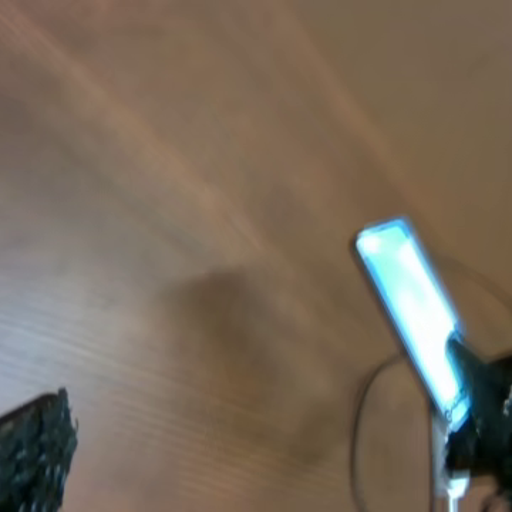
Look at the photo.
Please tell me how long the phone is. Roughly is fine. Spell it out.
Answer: Sixteen centimetres
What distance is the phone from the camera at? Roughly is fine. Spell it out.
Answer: Thirty-six centimetres
